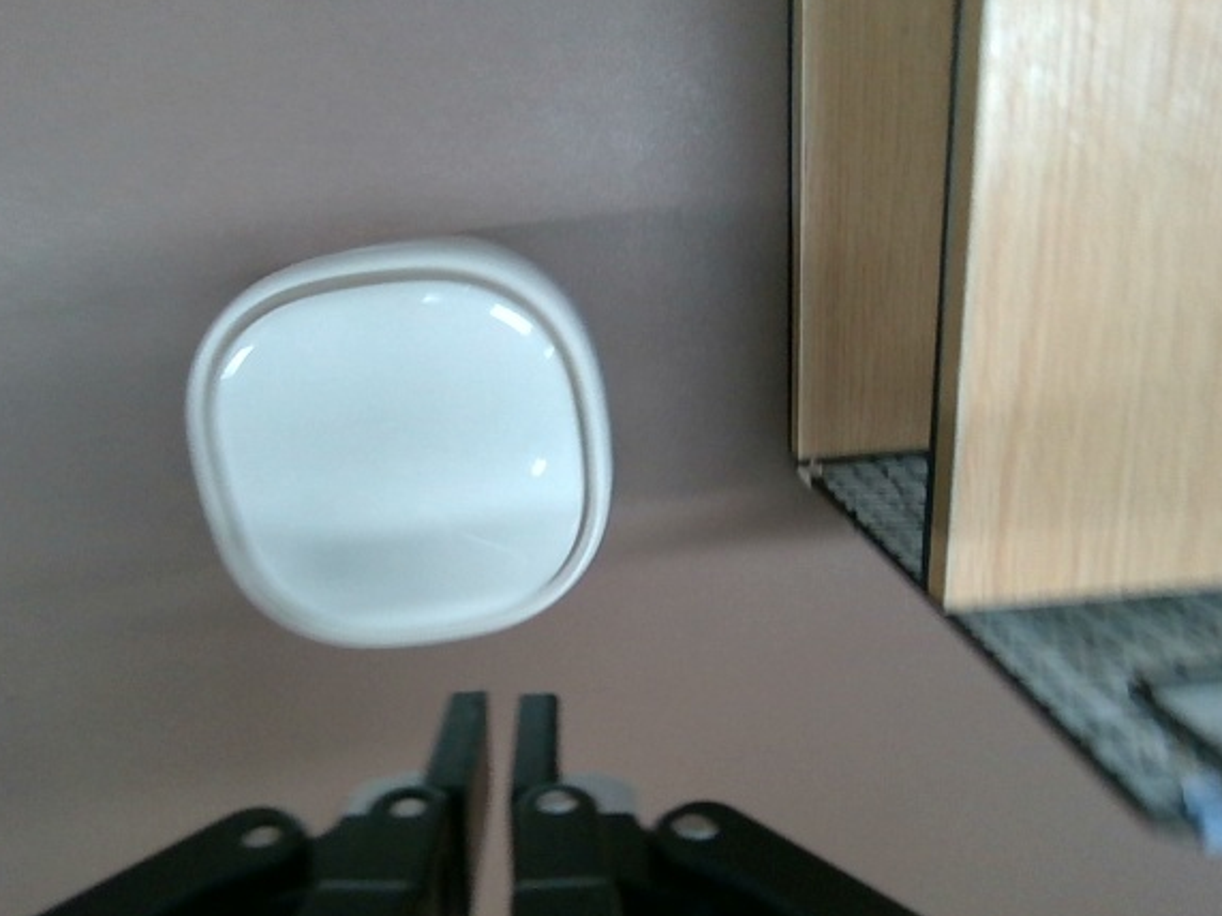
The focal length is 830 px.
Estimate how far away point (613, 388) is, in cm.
40.4
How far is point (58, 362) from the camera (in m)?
0.389
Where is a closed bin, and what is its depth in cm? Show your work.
Pixel: (403, 467)
Opposite edges: (198, 486), (605, 405)
Size in the image = sqrt((605 - 198)**2 + (486 - 405)**2) = 415 px
Real size ~ 13.3 cm
Depth = focal length * real size / size in the image = 830 * 13.3 / 415 = 26.6 cm
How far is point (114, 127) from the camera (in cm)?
36.1
